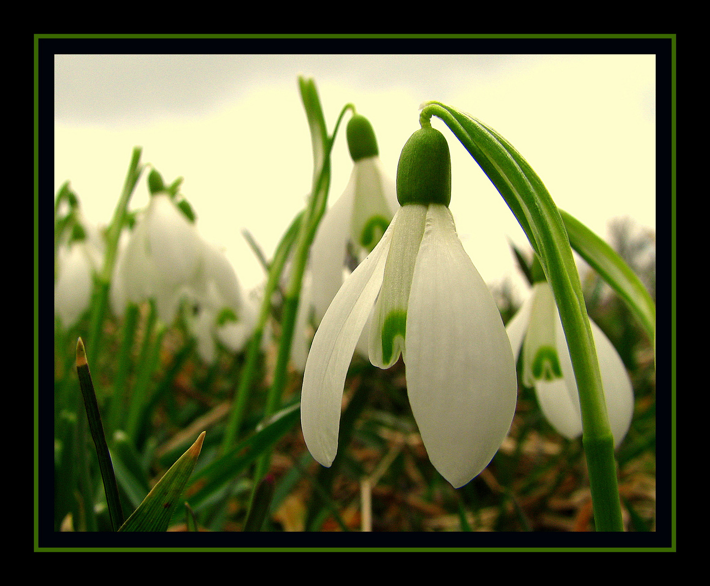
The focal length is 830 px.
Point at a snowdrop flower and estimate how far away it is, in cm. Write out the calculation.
Location: (420, 329)
Opposite edges: (412, 136), (454, 485)
Span in the image = √((454 - 412)² + (485 - 136)²) = 352 px
Real span ≈ 2.7 cm
Depth = focal length · real span / span in the image = 830 · 2.7 / 352 = 6.4 cm
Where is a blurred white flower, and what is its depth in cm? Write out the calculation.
Location: (346, 231)
Opposite edges: (299, 367), (372, 129)
Span in the image = √((372 - 299)² + (367 - 129)²) = 249 px
Real span ≈ 3.2 cm
Depth = focal length · real span / span in the image = 830 · 3.2 / 249 = 10.7 cm
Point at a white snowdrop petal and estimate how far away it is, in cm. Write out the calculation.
Location: (456, 357)
Opposite edges: (438, 206), (470, 479)
Span in the image = √((470 - 438)² + (479 - 206)²) = 275 px
Real span ≈ 2.1 cm
Depth = focal length · real span / span in the image = 830 · 2.1 / 275 = 6.3 cm
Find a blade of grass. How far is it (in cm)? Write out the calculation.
Location: (98, 438)
Opposite edges: (80, 338), (118, 528)
Span in the image = √((118 - 80)² + (528 - 338)²) = 194 px
Real span ≈ 1.7 cm
Depth = focal length · real span / span in the image = 830 · 1.7 / 194 = 7.3 cm
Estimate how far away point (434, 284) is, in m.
0.064
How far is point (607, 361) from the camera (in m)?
0.090
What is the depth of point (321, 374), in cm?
6.5
